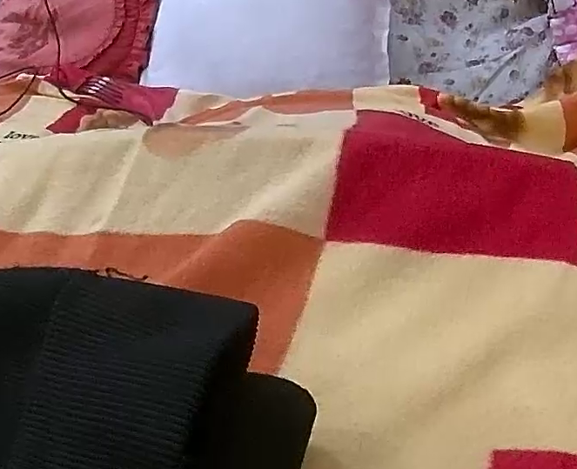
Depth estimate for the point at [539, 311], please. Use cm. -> 20.4cm
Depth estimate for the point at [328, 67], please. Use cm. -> 73.4cm
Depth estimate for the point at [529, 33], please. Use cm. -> 80.0cm
